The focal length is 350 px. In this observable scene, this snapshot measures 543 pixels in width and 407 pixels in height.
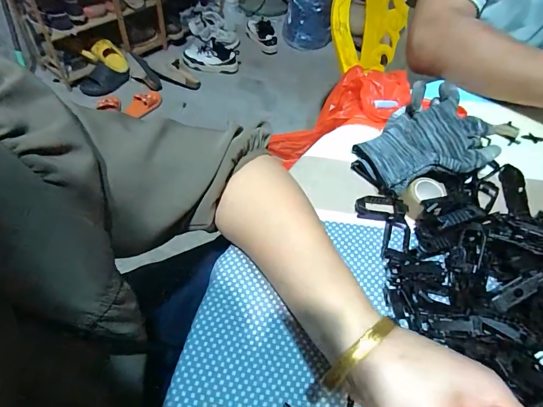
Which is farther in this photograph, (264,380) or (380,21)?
(380,21)

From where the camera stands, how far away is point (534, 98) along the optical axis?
0.459m

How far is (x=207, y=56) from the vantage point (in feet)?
6.075

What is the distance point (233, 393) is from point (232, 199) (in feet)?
0.471

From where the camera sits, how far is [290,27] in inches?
83.15

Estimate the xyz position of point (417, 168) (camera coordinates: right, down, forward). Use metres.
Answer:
(0.148, -0.036, 0.351)

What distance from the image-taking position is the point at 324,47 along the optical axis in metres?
2.058

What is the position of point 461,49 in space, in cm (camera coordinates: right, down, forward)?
(28.3, -23.1, 51.6)

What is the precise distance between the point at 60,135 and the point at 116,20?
6.164ft

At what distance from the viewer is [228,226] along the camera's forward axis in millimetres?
298

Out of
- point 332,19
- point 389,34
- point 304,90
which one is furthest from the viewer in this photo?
point 304,90

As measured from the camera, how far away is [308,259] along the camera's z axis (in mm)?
239

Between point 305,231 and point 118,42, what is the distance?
75.90 inches

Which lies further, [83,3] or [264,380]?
[83,3]

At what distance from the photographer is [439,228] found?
0.316 metres

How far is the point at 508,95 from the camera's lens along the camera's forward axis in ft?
1.579

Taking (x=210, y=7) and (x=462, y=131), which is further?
(x=210, y=7)

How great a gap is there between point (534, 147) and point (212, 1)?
2.399 metres

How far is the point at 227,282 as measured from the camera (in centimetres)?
29.7

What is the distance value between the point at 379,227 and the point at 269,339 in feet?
0.505

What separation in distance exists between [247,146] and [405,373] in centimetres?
20.2

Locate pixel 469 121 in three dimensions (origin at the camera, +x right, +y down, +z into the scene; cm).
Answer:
(21.8, -9.0, 38.2)

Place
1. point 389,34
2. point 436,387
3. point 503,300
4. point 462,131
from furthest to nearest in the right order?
point 389,34 → point 462,131 → point 503,300 → point 436,387
